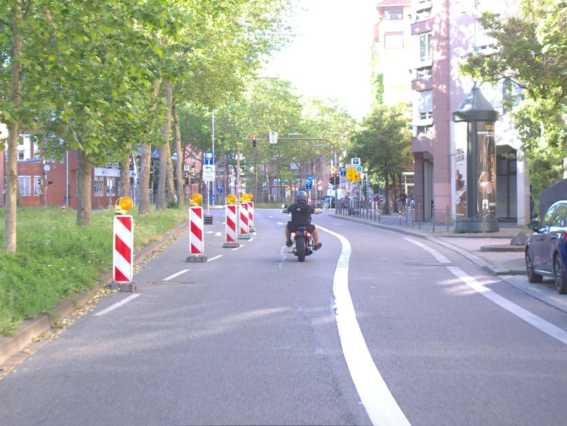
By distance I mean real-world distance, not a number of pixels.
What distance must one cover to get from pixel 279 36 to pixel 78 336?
4262 centimetres

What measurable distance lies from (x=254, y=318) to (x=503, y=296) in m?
5.36

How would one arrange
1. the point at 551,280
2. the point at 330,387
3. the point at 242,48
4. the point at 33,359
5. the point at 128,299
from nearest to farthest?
the point at 330,387 < the point at 33,359 < the point at 128,299 < the point at 551,280 < the point at 242,48

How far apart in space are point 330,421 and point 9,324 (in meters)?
4.31

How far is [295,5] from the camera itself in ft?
171

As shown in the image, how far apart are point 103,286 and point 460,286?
244 inches

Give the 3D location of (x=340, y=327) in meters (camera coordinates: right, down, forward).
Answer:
(0.65, 1.30, 13.95)

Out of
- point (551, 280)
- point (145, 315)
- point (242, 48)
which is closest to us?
point (145, 315)

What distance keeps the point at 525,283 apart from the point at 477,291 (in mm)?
1991

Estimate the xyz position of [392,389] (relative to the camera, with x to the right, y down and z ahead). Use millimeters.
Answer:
(849, 1366, 9505)

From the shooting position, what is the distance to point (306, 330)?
1353cm

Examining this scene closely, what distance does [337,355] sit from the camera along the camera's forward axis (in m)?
11.5

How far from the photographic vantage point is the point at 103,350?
11.7 m

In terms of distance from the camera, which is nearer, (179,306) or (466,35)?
(179,306)

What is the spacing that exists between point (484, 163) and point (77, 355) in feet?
110

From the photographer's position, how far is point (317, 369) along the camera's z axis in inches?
416

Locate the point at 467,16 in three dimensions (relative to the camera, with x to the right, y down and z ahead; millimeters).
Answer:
(8272, -8793, 54766)

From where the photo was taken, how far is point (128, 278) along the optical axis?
1887 centimetres

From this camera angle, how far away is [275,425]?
8.04 metres

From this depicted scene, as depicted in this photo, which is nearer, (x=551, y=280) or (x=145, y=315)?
(x=145, y=315)

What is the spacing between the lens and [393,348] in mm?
12173

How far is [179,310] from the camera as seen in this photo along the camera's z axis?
15683 mm

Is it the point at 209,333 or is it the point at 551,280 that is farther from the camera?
the point at 551,280
